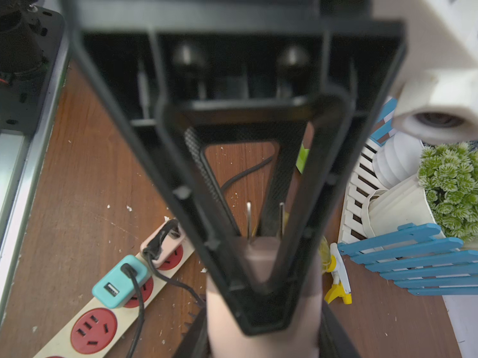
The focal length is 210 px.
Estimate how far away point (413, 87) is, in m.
0.077
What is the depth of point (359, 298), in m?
0.377
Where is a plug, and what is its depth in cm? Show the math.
Location: (113, 290)
Edge pixels: (110, 271), (133, 294)
Apparent size = √((133 - 110)² + (294 - 271)²) = 33 px
Real size ≈ 3.0 cm
Depth = focal length · real size / apparent size = 210 · 3.0 / 33 = 19.1 cm
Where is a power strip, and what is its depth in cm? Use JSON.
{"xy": [96, 328], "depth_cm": 21.7}
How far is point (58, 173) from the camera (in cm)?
27.9
